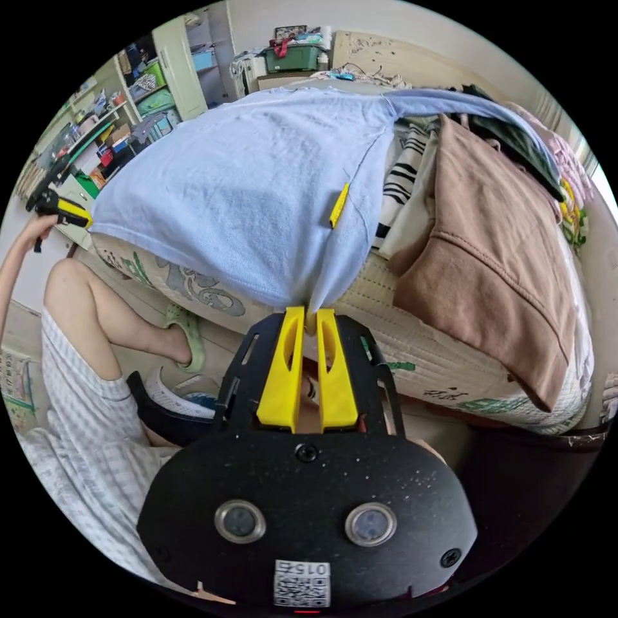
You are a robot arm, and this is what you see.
Q: Judging from the image, how far is the surface at (262,174) from the surface at (185,222)?
A: Approximately 7.9 cm.
Q: camera distance: the surface at (223,277) less than the surface at (461,274)? Reply YES or NO.
A: NO.
Q: In this picture, how far from the camera is the surface at (370,314)?
A: Approximately 14.0 cm.
Q: Could you figure out which of the surface at (249,231) and the surface at (434,290) is farther away?
A: The surface at (249,231).
Q: Does the surface at (185,222) sit beyond the 7.1 cm mark from the camera? Reply YES or NO.
A: YES.
Q: How far does the camera sit from the surface at (262,174)?
A: Approximately 12.6 cm.
Q: Please give distance of the surface at (461,274) from the surface at (249,231).
A: Approximately 15.3 cm.
